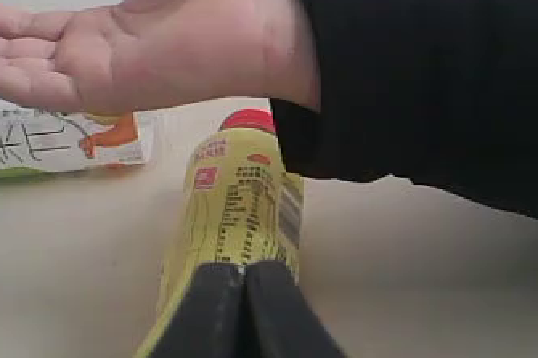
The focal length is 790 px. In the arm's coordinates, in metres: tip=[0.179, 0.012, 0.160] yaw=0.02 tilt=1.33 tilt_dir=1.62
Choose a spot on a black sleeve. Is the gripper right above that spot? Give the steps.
Black sleeve: at (524, 98)
Spot straight below the gripper: below the picture
Offset right in the picture ≈ 0.095 m
Offset up in the picture ≈ 0.149 m
Picture right, in the arm's axes = (cos(yaw), sin(yaw)) = (cos(0.02), sin(0.02)) = (1.000, 0.020)
Picture up, in the arm's axes = (-sin(yaw), cos(yaw)) = (-0.020, 1.000)
Move = offset right × picture right + offset up × picture up = 0.095 × (1.000, 0.020) + 0.149 × (-0.020, 1.000) = (0.092, 0.151) m
Goal = tip + move = (0.179, 0.012) + (0.092, 0.151) = (0.271, 0.163) m
Distance to move = √(0.092² + 0.151²) = 0.177 m
Lined up (within 0.02 m)? 0.177 ≥ 0.02, so no
